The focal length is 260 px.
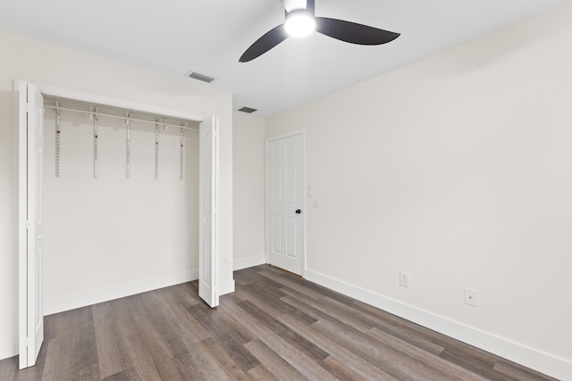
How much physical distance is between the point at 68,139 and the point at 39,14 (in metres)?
1.18

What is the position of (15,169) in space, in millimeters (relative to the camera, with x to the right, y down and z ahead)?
(-2085, -159, 2014)

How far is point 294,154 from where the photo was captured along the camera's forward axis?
388 cm

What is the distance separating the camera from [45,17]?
6.18 feet

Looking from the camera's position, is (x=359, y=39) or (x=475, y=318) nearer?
(x=359, y=39)

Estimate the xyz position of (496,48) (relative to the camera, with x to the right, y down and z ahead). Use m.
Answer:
(1.64, -1.10, 2.03)

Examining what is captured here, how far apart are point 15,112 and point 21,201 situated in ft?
2.45

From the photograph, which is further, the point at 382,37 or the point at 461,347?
the point at 461,347

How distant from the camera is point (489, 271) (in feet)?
6.77

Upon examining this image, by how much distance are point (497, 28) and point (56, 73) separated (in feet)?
11.9

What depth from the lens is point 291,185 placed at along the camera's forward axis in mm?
3908

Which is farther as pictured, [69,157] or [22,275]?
[69,157]

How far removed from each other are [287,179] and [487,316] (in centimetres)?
275

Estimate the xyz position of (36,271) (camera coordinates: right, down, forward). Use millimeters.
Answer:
(-1862, 606, 1946)

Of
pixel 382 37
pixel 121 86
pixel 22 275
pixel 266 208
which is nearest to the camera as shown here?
pixel 382 37

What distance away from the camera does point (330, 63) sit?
8.38 ft

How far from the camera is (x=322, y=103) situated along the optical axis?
11.3 feet

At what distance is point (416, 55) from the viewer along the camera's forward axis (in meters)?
2.40

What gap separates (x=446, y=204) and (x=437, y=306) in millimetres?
923

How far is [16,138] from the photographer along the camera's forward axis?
2.01 metres

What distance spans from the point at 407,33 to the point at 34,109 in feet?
9.36

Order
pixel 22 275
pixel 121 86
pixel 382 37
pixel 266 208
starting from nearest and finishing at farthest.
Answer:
1. pixel 382 37
2. pixel 22 275
3. pixel 121 86
4. pixel 266 208

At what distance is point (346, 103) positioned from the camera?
124 inches
